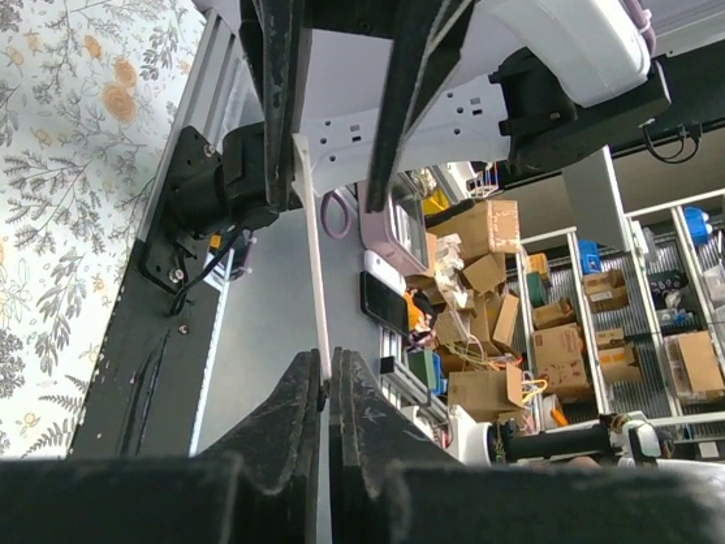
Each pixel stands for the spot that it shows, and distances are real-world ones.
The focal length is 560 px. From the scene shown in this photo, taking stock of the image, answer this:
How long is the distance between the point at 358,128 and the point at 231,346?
0.27 metres

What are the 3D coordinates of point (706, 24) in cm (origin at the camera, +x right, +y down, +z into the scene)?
(42.8, -30.9, 72.0)

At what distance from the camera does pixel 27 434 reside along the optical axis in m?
0.39

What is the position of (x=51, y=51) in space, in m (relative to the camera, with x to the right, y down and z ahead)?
(-0.277, -0.197, 0.490)

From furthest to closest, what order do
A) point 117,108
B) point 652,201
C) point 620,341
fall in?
point 652,201
point 620,341
point 117,108

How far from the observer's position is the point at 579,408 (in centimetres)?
368.6

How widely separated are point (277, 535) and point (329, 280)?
2.644ft

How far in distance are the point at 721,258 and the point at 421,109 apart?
420.1 centimetres

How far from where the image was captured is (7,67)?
0.45 m

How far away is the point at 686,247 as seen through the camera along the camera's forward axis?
3.71 meters

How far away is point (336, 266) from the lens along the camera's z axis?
88.1 cm

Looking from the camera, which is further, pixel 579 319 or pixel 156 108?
pixel 579 319

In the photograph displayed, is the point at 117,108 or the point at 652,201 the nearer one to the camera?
the point at 117,108

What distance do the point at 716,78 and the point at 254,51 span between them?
12.145ft

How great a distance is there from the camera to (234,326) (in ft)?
2.04

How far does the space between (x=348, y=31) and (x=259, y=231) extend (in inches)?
20.95

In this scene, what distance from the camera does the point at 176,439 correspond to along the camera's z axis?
0.51 m

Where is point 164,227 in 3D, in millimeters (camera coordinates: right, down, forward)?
(-198, -45, 554)

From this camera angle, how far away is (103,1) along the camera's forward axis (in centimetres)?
56.3

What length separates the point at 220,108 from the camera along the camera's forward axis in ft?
2.31

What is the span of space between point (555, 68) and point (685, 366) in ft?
11.82

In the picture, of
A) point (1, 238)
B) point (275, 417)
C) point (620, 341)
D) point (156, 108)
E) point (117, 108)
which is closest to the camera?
point (275, 417)

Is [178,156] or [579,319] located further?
[579,319]
